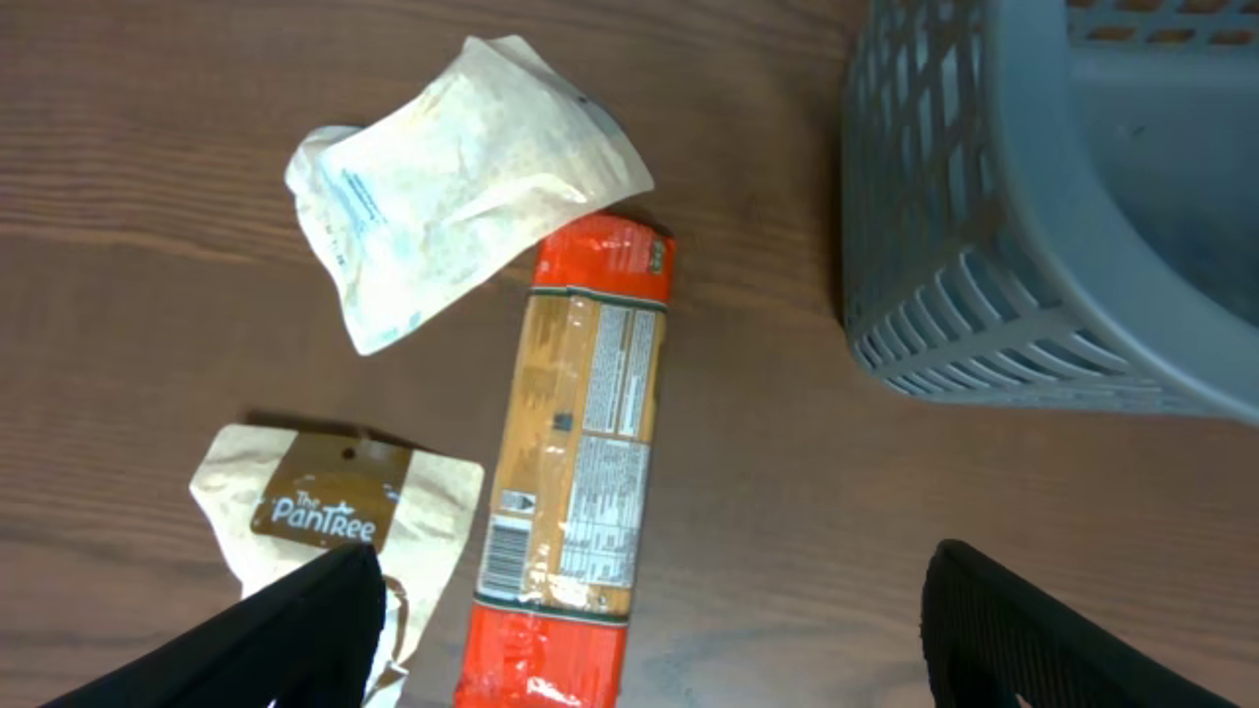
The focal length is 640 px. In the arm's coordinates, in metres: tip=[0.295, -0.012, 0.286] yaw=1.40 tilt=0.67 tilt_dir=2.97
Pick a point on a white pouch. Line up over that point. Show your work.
White pouch: at (429, 193)
Where the gripper would land: (630, 518)
Offset right in the image ≈ -0.124 m
Offset up in the image ≈ 0.190 m
Image right, in the arm's axes = (cos(yaw), sin(yaw)) = (cos(1.40), sin(1.40)) = (0.170, 0.985)
Image up, in the arm's axes = (-sin(yaw), cos(yaw)) = (-0.985, 0.170)
Move = offset right × image right + offset up × image up = -0.124 × (0.170, 0.985) + 0.190 × (-0.985, 0.170) = (-0.208, -0.090) m
Target = tip + move = (0.295, -0.012) + (-0.208, -0.090) = (0.087, -0.102) m
Length of the move = √((-0.208)² + (-0.090)²) = 0.227 m
Lined up to begin with (within 0.02 m)? 0.227 ≥ 0.02, so no
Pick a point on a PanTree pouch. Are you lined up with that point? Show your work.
PanTree pouch: at (299, 492)
Where the gripper would land: (630, 518)
Offset right in the image ≈ -0.184 m
Offset up in the image ≈ 0.012 m
Image right, in the arm's axes = (cos(yaw), sin(yaw)) = (cos(1.40), sin(1.40)) = (0.170, 0.985)
Image up, in the arm's axes = (-sin(yaw), cos(yaw)) = (-0.985, 0.170)
Move = offset right × image right + offset up × image up = -0.184 × (0.170, 0.985) + 0.012 × (-0.985, 0.170) = (-0.043, -0.179) m
Target = tip + move = (0.295, -0.012) + (-0.043, -0.179) = (0.252, -0.191) m
Length of the move = √((-0.043)² + (-0.179)²) = 0.184 m
Lined up (within 0.02 m)? 0.184 ≥ 0.02, so no
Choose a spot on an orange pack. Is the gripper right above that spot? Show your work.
Orange pack: at (543, 655)
Where the gripper would land: (630, 518)
Offset right in the image ≈ -0.045 m
Offset up in the image ≈ -0.072 m
Image right, in the arm's axes = (cos(yaw), sin(yaw)) = (cos(1.40), sin(1.40)) = (0.170, 0.985)
Image up, in the arm's axes = (-sin(yaw), cos(yaw)) = (-0.985, 0.170)
Move = offset right × image right + offset up × image up = -0.045 × (0.170, 0.985) + (-0.072) × (-0.985, 0.170) = (0.063, -0.057) m
Target = tip + move = (0.295, -0.012) + (0.063, -0.057) = (0.358, -0.069) m
Length of the move = √(0.063² + (-0.057)²) = 0.085 m
Lined up (within 0.02 m)? 0.085 ≥ 0.02, so no
